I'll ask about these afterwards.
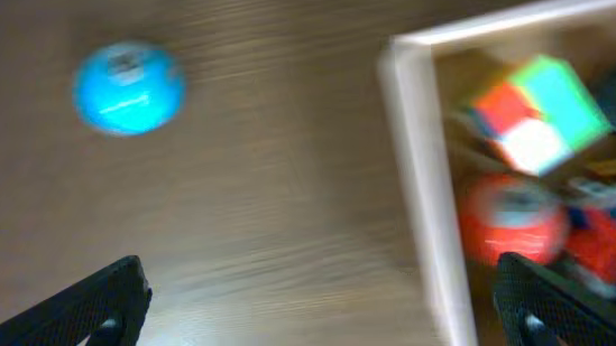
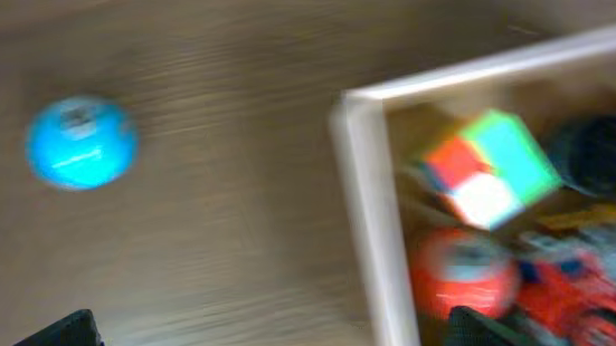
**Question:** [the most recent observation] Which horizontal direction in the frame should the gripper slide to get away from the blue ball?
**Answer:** right

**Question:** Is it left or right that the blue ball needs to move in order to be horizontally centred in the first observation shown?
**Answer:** right

